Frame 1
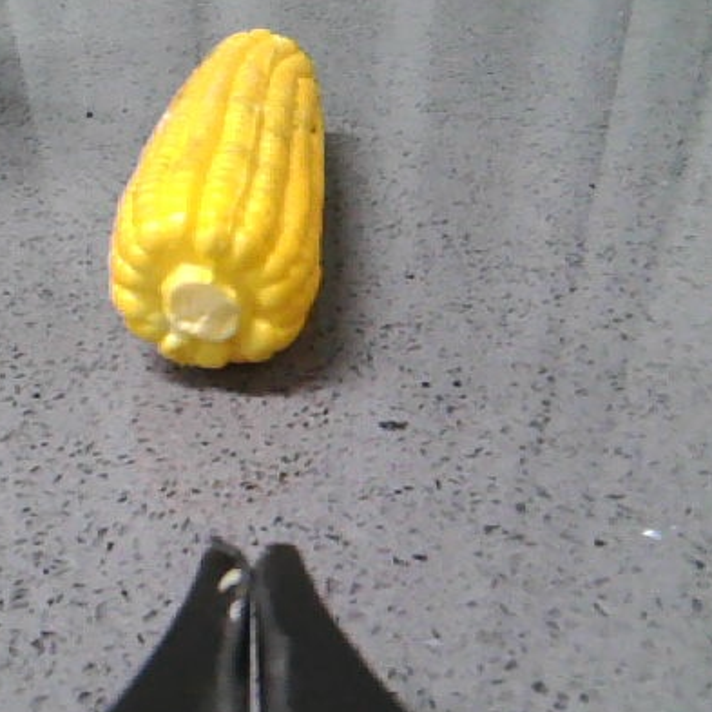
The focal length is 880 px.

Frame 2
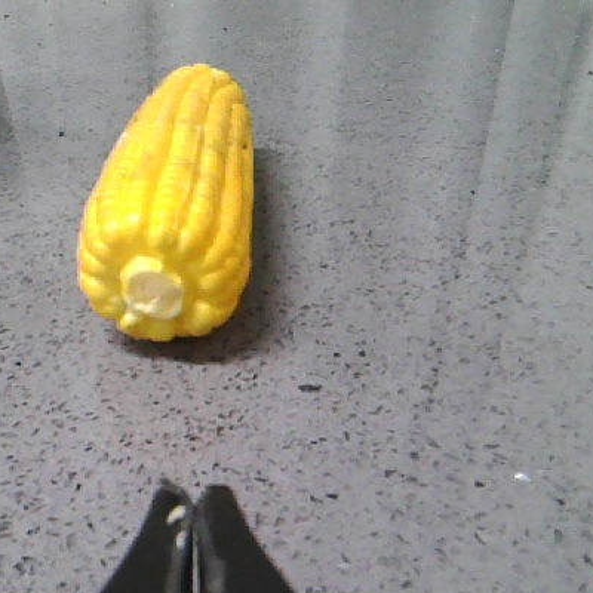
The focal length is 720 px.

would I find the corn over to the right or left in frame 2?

left

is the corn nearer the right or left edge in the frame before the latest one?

left

